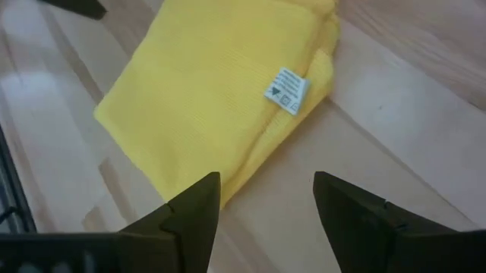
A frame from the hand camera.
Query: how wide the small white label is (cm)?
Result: Maybe 2 centimeters.
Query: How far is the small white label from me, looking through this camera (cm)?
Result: About 14 centimeters.
